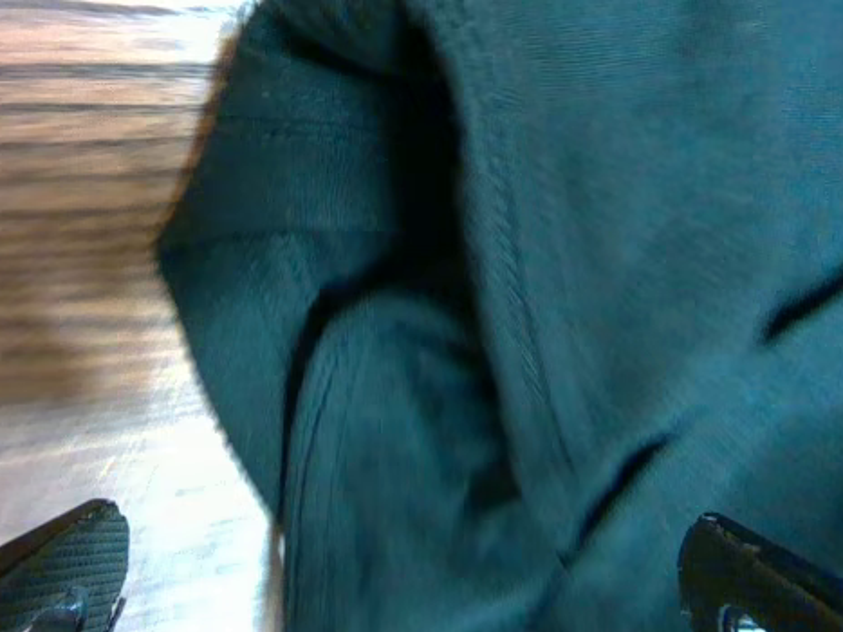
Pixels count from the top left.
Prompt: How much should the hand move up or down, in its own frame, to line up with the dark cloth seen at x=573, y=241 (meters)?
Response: It's 0.034 m up.

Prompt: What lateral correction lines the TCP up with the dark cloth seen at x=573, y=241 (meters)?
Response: Best guess: 0.035 m to the right.

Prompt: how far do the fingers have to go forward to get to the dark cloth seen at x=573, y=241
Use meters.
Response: 0.048 m ahead.

